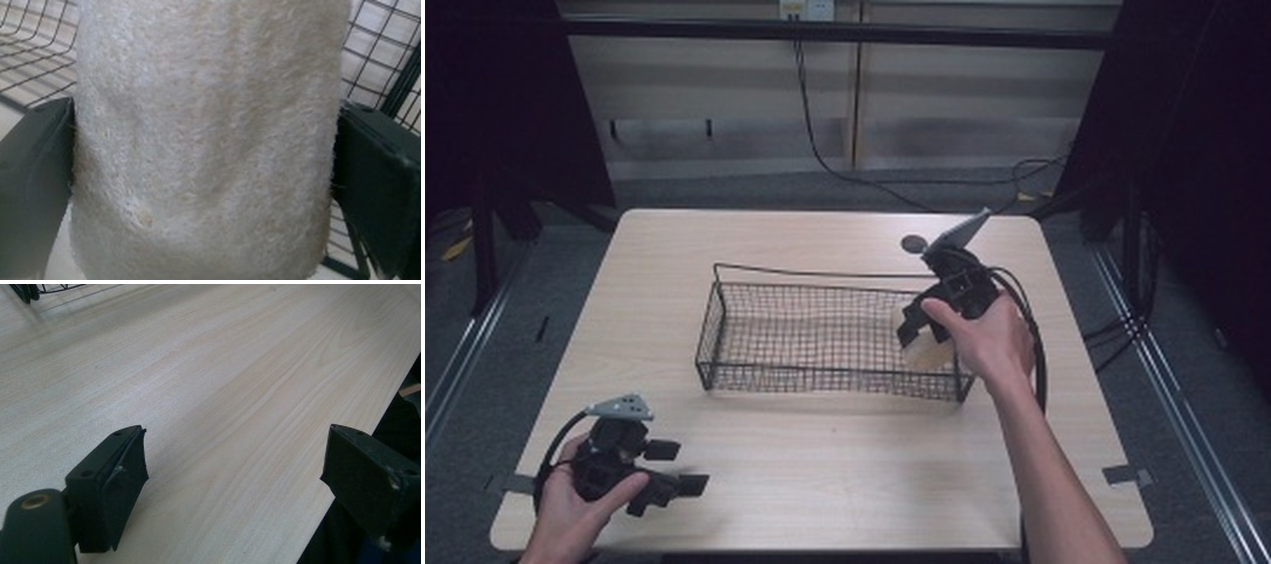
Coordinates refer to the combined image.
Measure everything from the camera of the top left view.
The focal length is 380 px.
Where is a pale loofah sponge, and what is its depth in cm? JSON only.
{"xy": [206, 108], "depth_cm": 6.9}
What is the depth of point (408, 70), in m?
0.179
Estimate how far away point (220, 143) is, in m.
0.071
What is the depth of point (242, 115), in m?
0.071
